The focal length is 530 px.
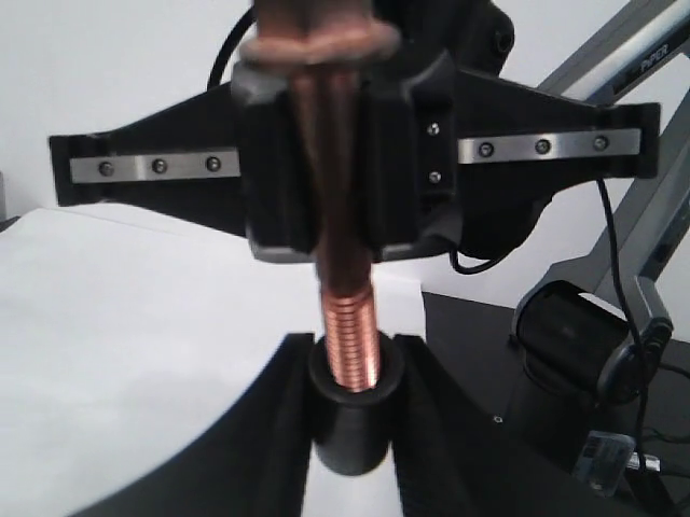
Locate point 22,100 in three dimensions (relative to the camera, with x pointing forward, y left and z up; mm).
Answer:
(683, 411, 172)

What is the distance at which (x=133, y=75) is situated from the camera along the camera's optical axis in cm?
65.3

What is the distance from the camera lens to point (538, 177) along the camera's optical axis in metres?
0.148

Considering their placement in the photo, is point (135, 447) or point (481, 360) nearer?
point (135, 447)

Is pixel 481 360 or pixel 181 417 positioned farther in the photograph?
pixel 481 360

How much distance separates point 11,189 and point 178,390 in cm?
44.6

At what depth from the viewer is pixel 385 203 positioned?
79 millimetres

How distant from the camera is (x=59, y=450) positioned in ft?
1.337

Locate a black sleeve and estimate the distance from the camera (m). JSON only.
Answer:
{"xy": [347, 442], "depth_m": 0.101}

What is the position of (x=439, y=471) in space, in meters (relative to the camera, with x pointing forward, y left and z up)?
(0.069, -0.012, -0.030)

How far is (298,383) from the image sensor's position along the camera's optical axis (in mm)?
94

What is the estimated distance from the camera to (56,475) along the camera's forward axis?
387 millimetres

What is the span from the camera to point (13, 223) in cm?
72.5

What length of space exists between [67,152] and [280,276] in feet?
1.842

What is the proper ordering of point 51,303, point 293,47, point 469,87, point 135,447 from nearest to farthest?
point 293,47, point 469,87, point 135,447, point 51,303

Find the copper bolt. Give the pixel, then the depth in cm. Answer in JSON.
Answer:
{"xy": [347, 322], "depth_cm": 9.2}

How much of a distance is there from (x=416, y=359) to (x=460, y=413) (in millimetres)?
20

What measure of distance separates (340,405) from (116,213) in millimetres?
752

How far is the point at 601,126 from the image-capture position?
5.45 inches
